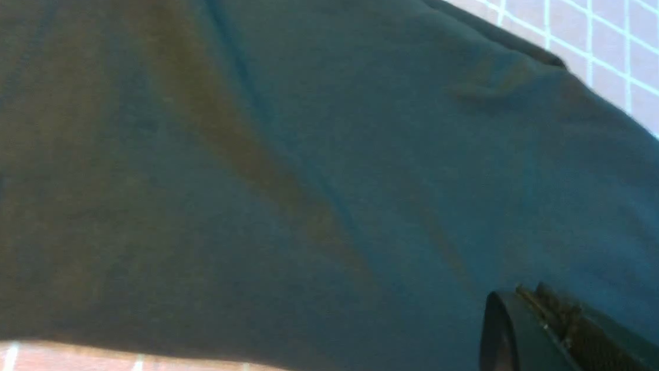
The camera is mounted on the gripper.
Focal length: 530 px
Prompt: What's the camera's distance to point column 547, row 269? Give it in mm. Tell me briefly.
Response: The depth is 345mm.

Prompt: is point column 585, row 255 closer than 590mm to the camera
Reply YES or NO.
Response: YES

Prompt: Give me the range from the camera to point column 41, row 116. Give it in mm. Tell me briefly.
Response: Around 227mm.

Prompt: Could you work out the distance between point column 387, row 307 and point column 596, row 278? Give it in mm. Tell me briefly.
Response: Just about 177mm.

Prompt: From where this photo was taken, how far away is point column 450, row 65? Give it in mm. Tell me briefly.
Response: The camera is 341mm from point column 450, row 65.

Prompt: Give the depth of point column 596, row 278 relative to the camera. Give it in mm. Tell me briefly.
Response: 367mm, roughly.

